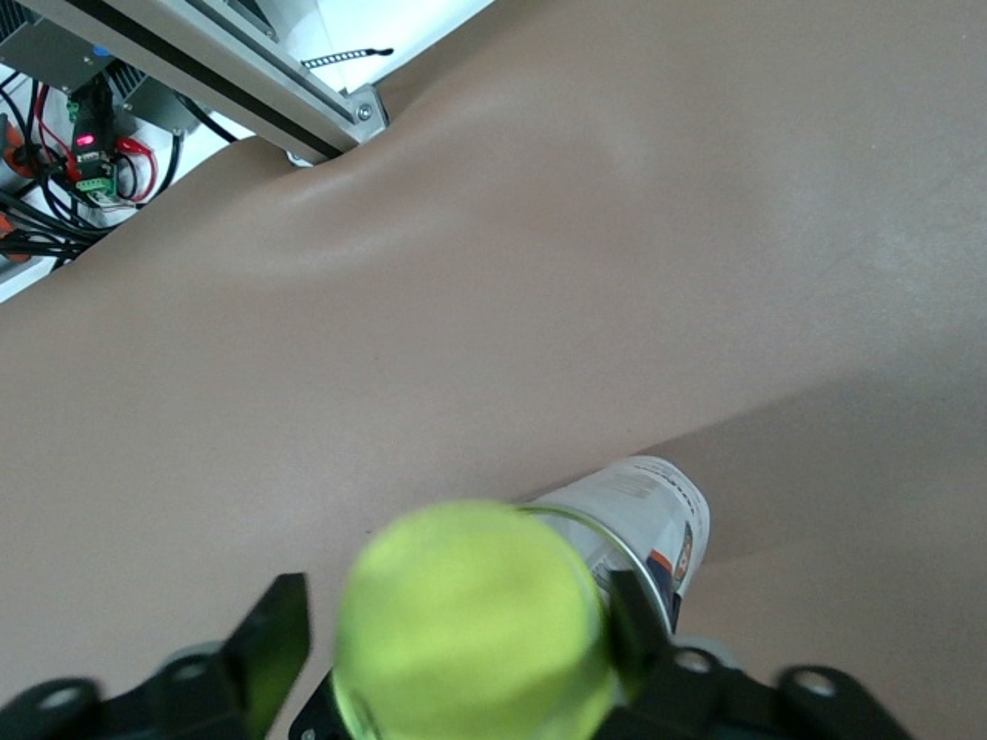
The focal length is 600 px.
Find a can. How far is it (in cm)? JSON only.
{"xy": [636, 515], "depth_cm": 20.1}
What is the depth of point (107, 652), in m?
0.51
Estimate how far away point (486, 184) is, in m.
0.40
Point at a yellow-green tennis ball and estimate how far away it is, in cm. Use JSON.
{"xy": [471, 639], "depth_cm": 12.7}
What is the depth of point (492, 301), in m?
0.39
